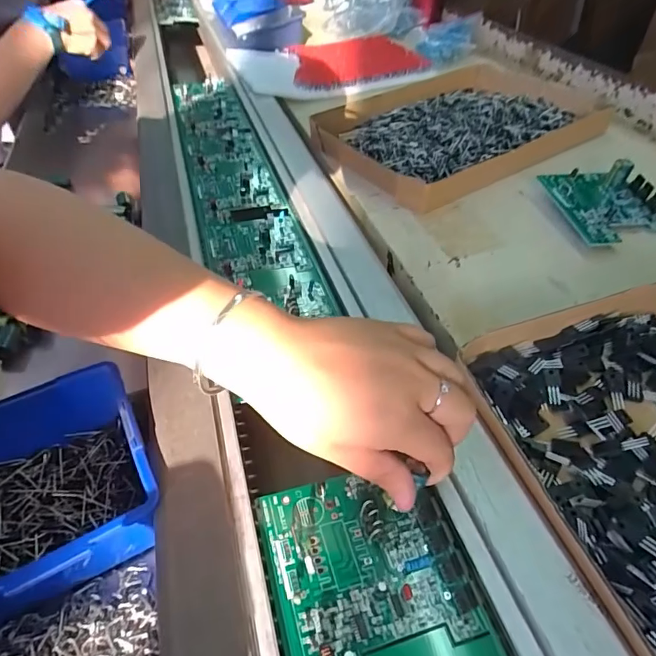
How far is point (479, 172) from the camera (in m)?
0.566
